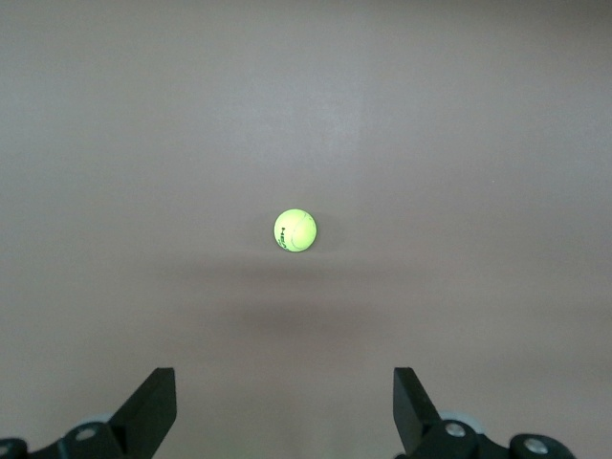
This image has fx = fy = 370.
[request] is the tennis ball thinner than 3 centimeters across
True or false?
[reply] false
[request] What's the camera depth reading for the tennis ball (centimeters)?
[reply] 56 centimeters
